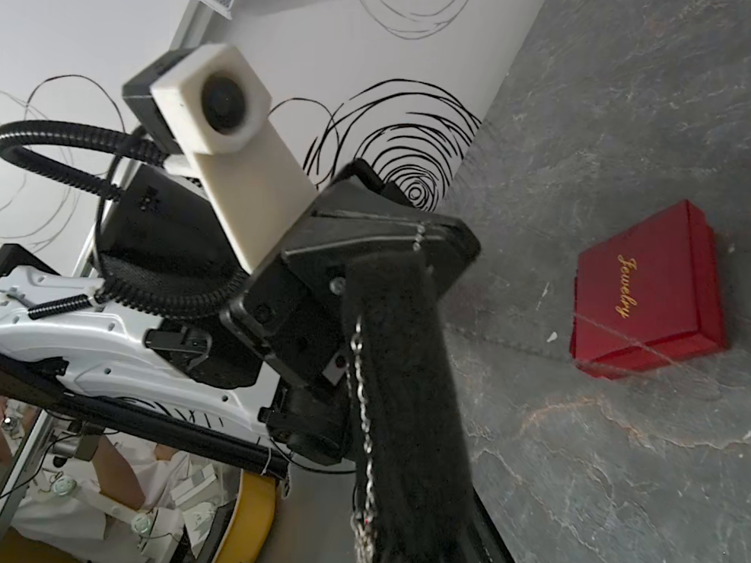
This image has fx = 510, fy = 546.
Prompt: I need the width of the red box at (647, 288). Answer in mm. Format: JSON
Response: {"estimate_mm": 88}

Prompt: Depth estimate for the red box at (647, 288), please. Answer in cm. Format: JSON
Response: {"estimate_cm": 30.9}

